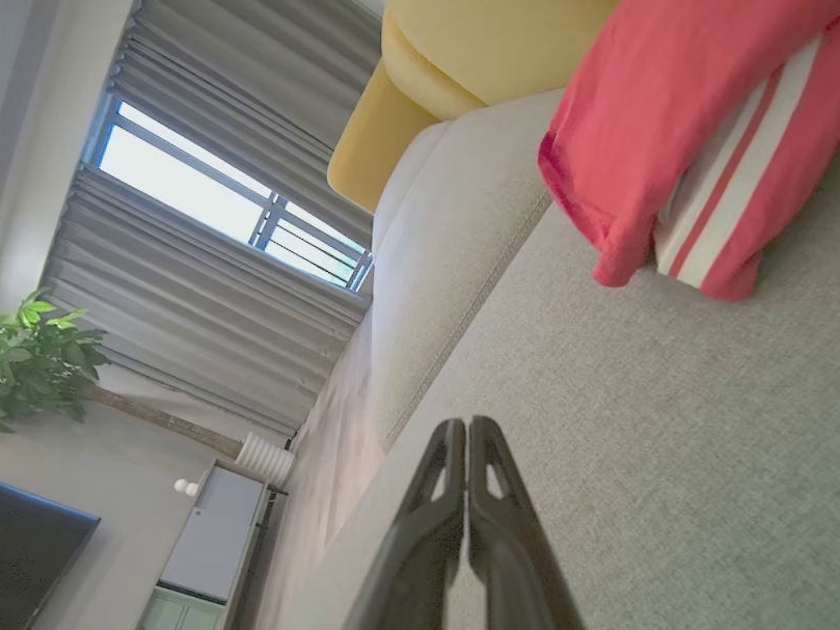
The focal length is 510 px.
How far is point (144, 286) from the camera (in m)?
3.638
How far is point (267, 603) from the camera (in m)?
2.389
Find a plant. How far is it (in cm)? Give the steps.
Pixel: (32, 360)
Edges: (5, 432), (54, 316)
Apparent size = sqrt((54 - 5)^2 + (432 - 316)^2) = 126 px
Real size ≈ 72.7 cm
Distance from the camera = focal length * real size / apparent size = 510 * 72.7 / 126 = 294.3 cm
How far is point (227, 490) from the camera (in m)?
2.957
